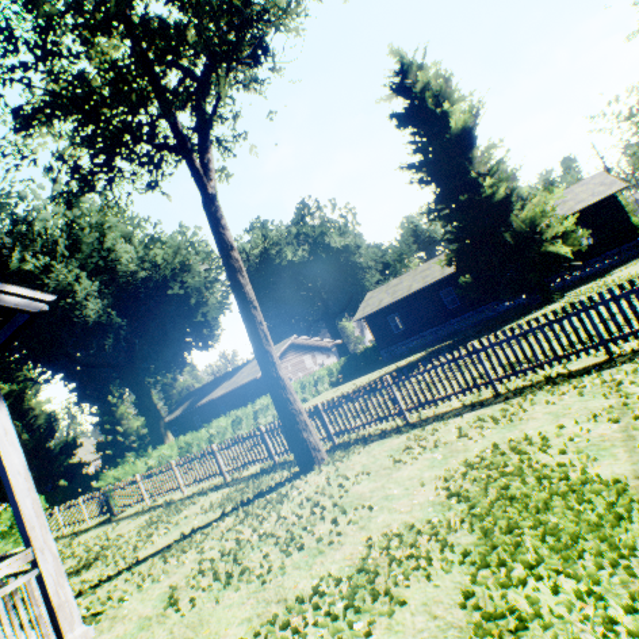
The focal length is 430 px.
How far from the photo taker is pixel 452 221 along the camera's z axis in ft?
98.2

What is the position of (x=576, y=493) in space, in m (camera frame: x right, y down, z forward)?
(2.82, 1.92, 5.06)

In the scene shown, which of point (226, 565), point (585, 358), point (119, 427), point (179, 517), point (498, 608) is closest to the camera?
point (498, 608)

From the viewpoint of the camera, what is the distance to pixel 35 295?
179 inches

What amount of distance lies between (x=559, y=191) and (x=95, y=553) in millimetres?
30425

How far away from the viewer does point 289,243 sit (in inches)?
2157

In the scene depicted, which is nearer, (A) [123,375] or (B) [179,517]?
(B) [179,517]

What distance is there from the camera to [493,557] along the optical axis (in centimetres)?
460

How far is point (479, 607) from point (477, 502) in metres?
2.05

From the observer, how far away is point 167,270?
1223 inches

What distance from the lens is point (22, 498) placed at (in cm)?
423

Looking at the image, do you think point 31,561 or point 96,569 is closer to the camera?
point 31,561

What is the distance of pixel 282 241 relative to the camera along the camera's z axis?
164 feet

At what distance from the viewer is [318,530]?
23.6 feet

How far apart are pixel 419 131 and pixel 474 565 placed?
106ft

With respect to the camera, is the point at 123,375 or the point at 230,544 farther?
the point at 123,375

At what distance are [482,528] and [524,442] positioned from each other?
2681 millimetres

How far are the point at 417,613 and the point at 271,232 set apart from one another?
49065mm

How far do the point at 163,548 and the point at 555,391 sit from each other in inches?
380

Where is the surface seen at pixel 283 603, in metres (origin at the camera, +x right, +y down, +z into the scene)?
(-0.47, 3.56, 5.50)

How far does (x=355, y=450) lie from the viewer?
11.8 m

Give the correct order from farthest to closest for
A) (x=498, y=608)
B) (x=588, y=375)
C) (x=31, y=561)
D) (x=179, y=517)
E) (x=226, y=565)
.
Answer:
(x=179, y=517) → (x=588, y=375) → (x=226, y=565) → (x=31, y=561) → (x=498, y=608)

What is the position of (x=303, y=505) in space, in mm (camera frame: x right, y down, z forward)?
(-347, 3739, 8791)
